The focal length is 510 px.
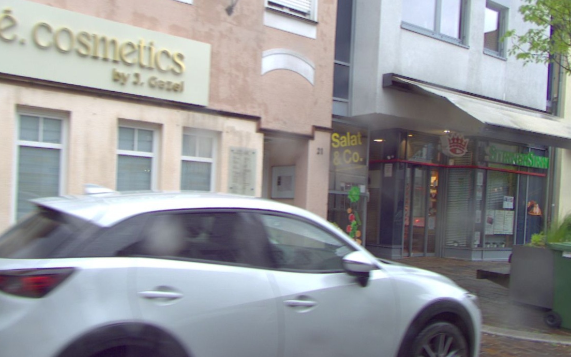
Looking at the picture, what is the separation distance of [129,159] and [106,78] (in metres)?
1.26

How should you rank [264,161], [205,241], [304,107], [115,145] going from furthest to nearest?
[264,161] > [304,107] > [115,145] > [205,241]

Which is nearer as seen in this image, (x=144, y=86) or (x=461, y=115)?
(x=144, y=86)

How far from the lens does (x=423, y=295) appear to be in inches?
155

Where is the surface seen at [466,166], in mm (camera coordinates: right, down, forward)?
(4477, -276, 13596)

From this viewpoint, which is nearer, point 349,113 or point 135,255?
point 135,255

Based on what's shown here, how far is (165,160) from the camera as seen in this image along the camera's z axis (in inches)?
320

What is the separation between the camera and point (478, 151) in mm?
13675

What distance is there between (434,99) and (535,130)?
2.31m

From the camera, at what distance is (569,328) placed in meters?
6.71

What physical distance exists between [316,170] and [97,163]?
4.46 metres

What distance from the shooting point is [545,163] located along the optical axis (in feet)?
49.9

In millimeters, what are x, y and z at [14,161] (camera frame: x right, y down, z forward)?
(-3840, -240, 6807)

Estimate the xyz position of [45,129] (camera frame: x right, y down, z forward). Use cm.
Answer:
(-353, -71, 715)

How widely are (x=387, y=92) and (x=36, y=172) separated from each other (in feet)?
22.7

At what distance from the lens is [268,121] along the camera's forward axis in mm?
9487

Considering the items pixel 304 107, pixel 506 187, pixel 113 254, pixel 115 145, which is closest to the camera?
pixel 113 254

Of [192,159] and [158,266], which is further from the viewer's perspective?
[192,159]

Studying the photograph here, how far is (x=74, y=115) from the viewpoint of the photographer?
7.18 metres

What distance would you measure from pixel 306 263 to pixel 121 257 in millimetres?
1245

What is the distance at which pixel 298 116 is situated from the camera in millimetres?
9981

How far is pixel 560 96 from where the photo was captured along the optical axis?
15157mm

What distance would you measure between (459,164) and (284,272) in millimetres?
11306
